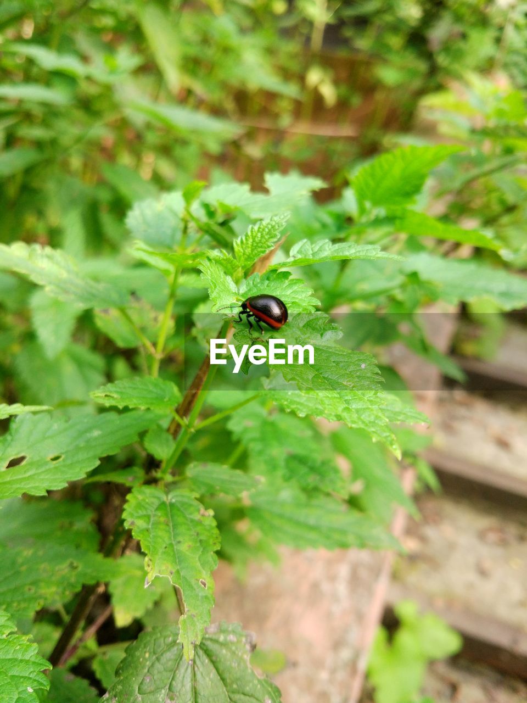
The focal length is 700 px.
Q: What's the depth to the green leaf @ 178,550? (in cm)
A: I'd estimate 11.6cm.
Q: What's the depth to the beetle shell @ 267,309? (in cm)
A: I'd estimate 11.3cm.
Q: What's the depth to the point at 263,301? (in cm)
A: I'd estimate 11.3cm.
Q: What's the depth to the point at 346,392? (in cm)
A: I'd estimate 10.8cm.
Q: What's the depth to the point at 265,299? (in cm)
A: I'd estimate 11.3cm.
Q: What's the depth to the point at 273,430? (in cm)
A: I'd estimate 16.7cm.
